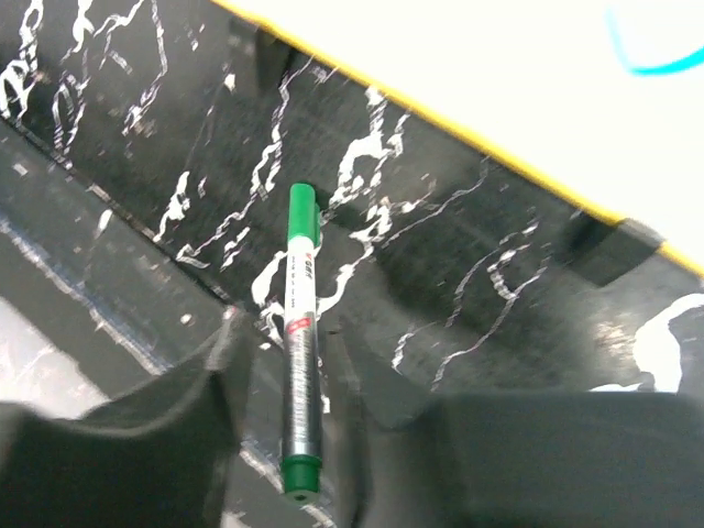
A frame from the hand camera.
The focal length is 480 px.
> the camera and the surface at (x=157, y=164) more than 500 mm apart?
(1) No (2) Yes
(1) No
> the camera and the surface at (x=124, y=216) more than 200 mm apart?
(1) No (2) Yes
(2) Yes
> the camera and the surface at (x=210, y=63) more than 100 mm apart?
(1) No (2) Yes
(2) Yes
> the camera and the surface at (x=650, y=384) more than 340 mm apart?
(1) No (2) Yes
(1) No
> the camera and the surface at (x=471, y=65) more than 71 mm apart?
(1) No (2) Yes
(2) Yes
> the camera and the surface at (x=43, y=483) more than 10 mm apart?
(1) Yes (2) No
(1) Yes
